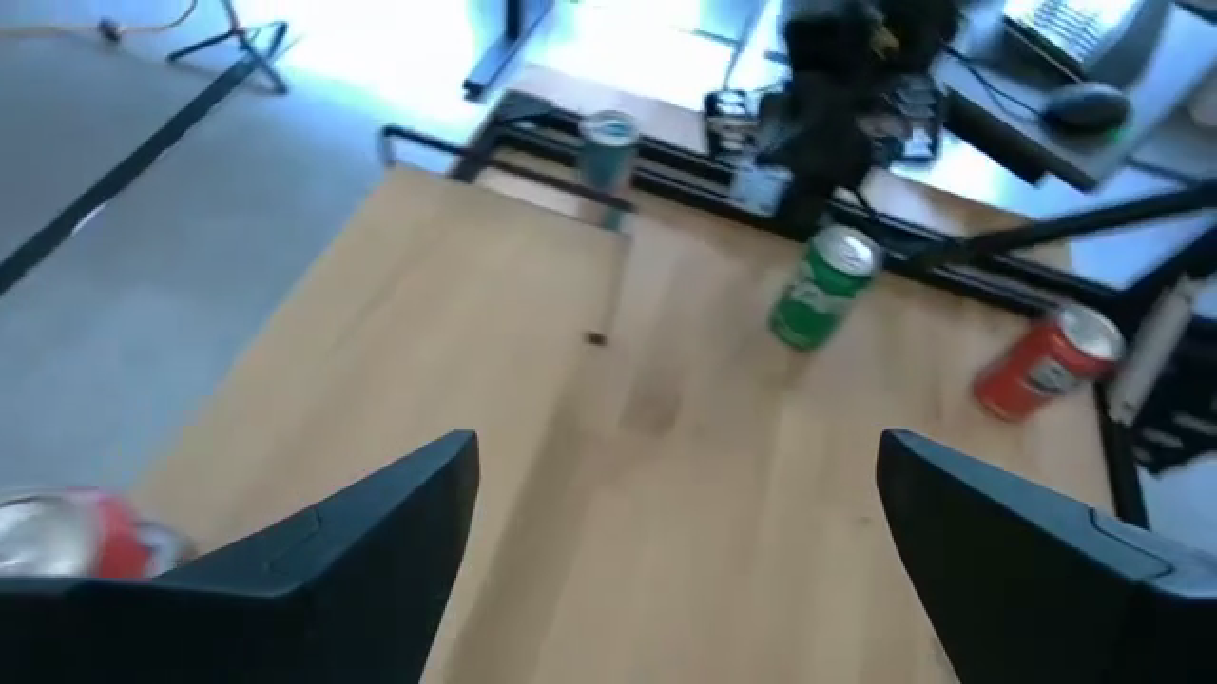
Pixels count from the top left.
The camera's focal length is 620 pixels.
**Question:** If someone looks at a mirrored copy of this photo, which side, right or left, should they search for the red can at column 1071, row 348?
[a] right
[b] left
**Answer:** b

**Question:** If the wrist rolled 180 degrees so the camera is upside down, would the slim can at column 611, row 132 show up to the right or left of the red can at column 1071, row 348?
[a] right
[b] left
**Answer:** a

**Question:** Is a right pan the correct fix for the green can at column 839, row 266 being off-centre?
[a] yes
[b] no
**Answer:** a

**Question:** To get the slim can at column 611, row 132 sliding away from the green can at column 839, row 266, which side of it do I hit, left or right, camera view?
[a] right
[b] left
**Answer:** a

